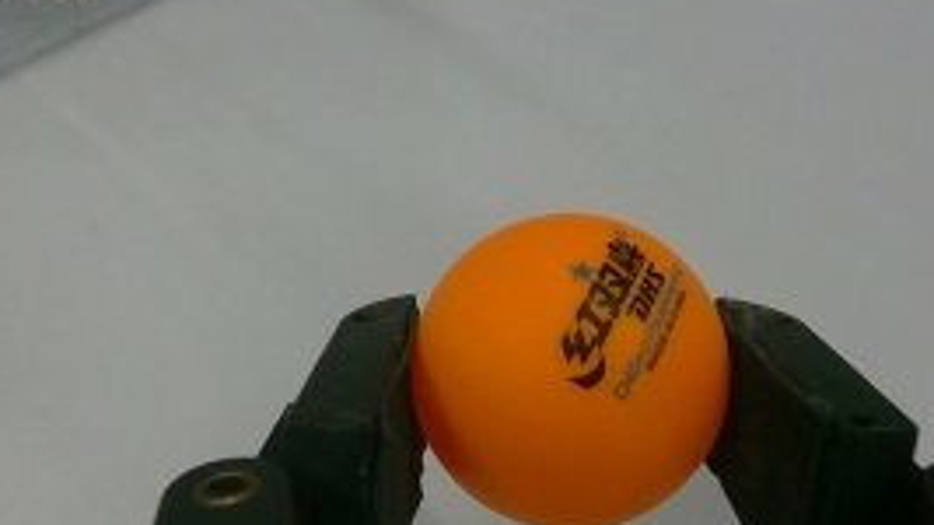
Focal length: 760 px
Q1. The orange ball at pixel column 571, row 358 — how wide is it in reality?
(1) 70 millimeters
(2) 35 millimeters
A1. 2

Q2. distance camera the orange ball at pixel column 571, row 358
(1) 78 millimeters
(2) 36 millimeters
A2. 1

